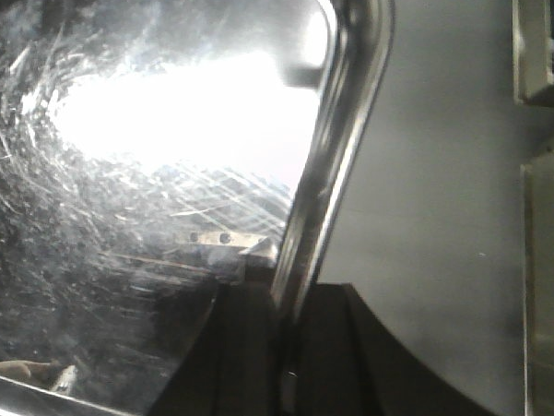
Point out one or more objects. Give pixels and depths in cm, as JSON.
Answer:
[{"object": "silver tray", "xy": [154, 171], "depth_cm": 15.4}]

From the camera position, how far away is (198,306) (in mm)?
155

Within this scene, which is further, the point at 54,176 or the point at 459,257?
the point at 459,257

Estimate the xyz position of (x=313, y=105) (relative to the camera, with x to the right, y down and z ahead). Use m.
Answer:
(0.012, -0.034, 0.148)

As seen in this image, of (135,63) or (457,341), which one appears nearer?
(135,63)

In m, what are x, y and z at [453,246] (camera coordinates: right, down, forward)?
(0.384, 0.084, 0.994)

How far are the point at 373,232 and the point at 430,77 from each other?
1.209 feet

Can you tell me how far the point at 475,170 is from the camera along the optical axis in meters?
1.051

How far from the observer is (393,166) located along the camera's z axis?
1.003m

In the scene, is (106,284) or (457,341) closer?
(106,284)

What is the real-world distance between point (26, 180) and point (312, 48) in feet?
0.348

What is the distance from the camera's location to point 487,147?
3.481 feet

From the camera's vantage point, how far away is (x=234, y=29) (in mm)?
149

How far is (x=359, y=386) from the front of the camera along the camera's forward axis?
0.082m

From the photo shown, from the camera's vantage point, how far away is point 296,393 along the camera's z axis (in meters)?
0.084

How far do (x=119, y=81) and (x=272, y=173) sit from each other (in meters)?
0.060

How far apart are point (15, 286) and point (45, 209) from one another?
0.029m

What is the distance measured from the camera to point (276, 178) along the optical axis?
0.497 ft
